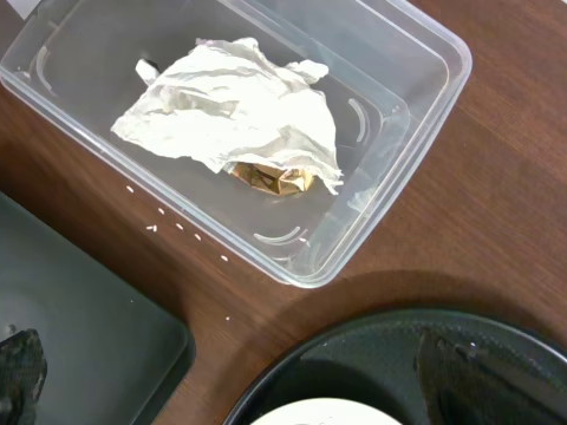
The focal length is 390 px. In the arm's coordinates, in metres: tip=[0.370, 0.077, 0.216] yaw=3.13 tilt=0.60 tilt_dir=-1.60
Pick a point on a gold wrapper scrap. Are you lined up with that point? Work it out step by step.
Gold wrapper scrap: pixel (278, 182)
Going straight down, the gripper lands at: (228, 294)
Offset right in the image ~ 0.037 m
Offset up in the image ~ 0.087 m
Image right, in the arm's axes = (cos(yaw), sin(yaw)) = (cos(3.13), sin(3.13)) = (-1.000, 0.012)
Image up, in the arm's axes = (-sin(yaw), cos(yaw)) = (-0.012, -1.000)
Move = offset right * image right + offset up * image up = 0.037 * (-1.000, 0.012) + 0.087 * (-0.012, -1.000) = (-0.038, -0.087) m
New position = tip + move = (0.370, 0.077) + (-0.038, -0.087) = (0.332, -0.010) m
Length of the move = sqrt((-0.038)**2 + (-0.087)**2) = 0.095 m
Lined up (within 0.02 m)? 0.095 >= 0.02, so no
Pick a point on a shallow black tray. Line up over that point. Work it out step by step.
Shallow black tray: pixel (352, 364)
Going straight down, the gripper lands at: (228, 294)
Offset right in the image ~ 0.102 m
Offset up in the image ~ -0.056 m
Image right, in the arm's axes = (cos(yaw), sin(yaw)) = (cos(3.13), sin(3.13)) = (-1.000, 0.012)
Image up, in the arm's axes = (-sin(yaw), cos(yaw)) = (-0.012, -1.000)
Move = offset right * image right + offset up * image up = 0.102 * (-1.000, 0.012) + (-0.056) * (-0.012, -1.000) = (-0.101, 0.057) m
New position = tip + move = (0.370, 0.077) + (-0.101, 0.057) = (0.269, 0.134) m
Length of the move = sqrt((-0.101)**2 + 0.057**2) = 0.116 m
Lined up before the move (within 0.02 m)? 0.116 >= 0.02, so no
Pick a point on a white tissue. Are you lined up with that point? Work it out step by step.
White tissue: pixel (228, 110)
Going straight down, the gripper lands at: (228, 294)
Offset right in the image ~ -0.003 m
Offset up in the image ~ 0.140 m
Image right, in the arm's axes = (cos(yaw), sin(yaw)) = (cos(3.13), sin(3.13)) = (-1.000, 0.012)
Image up, in the arm's axes = (-sin(yaw), cos(yaw)) = (-0.012, -1.000)
Move = offset right * image right + offset up * image up = -0.003 * (-1.000, 0.012) + 0.140 * (-0.012, -1.000) = (0.001, -0.140) m
New position = tip + move = (0.370, 0.077) + (0.001, -0.140) = (0.371, -0.063) m
Length of the move = sqrt(0.001**2 + (-0.140)**2) = 0.140 m
Lined up (within 0.02 m)? 0.140 >= 0.02, so no
